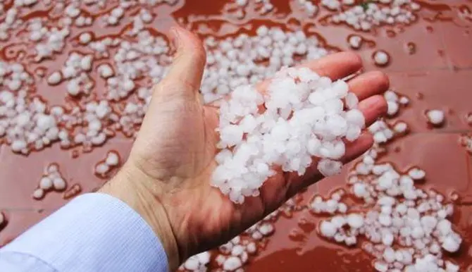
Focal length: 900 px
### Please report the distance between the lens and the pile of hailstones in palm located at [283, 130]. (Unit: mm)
approx. 550 mm

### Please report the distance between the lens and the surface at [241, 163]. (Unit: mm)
approx. 544 mm

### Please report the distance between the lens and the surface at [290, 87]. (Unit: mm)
approx. 565 mm

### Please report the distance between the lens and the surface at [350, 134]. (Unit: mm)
approx. 549 mm

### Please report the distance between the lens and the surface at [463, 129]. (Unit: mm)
approx. 688 mm

